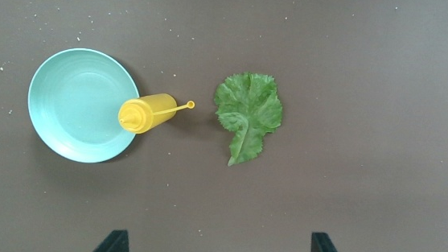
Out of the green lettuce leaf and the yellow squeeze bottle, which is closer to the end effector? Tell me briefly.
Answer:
The yellow squeeze bottle, it's closer.
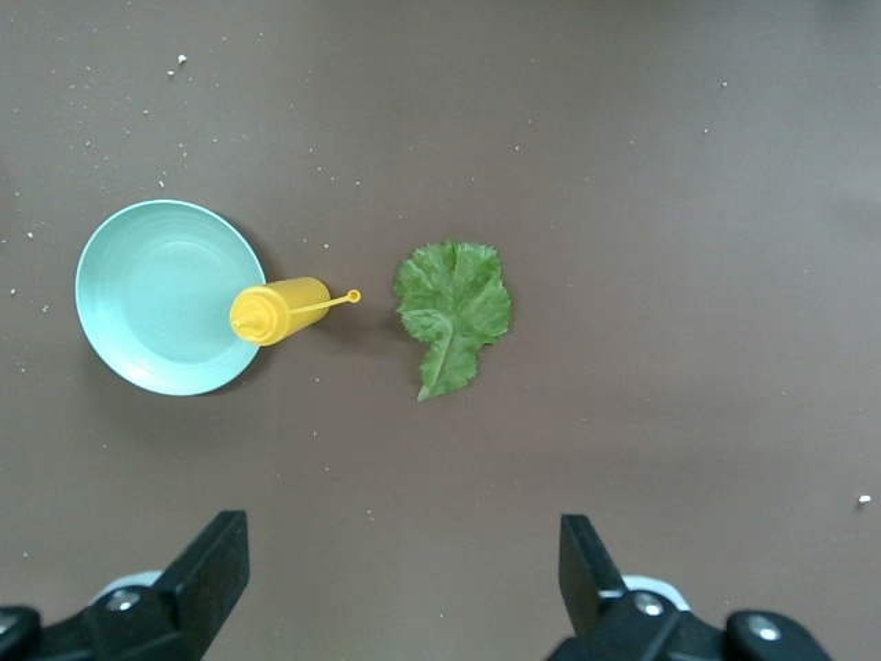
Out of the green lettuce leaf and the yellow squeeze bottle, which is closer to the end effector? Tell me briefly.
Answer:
The yellow squeeze bottle, it's closer.
